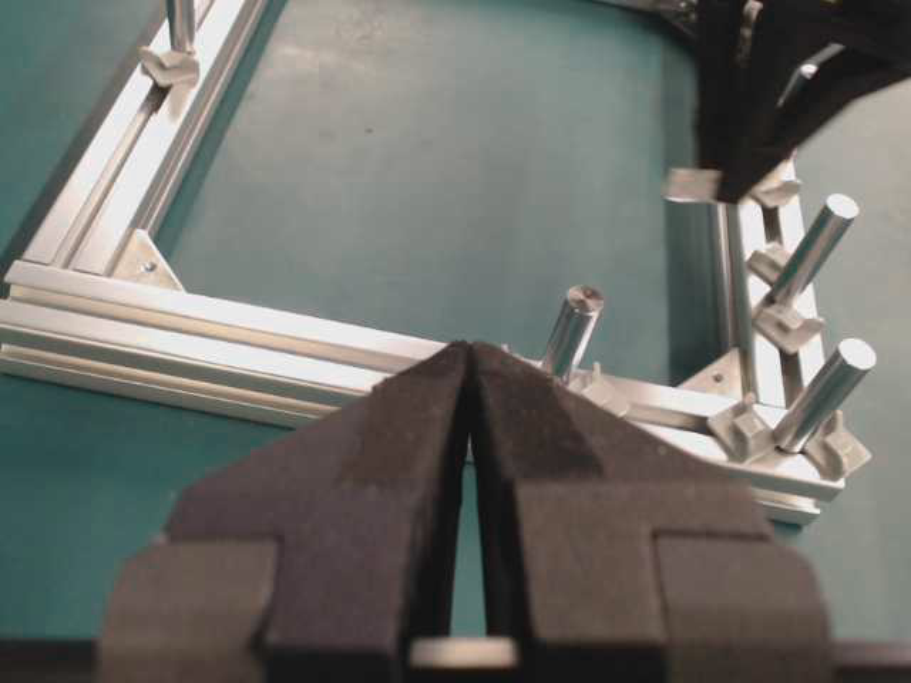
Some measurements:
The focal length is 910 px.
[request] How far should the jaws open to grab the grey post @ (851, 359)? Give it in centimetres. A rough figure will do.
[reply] 1cm
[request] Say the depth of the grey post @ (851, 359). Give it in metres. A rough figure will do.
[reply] 0.28m
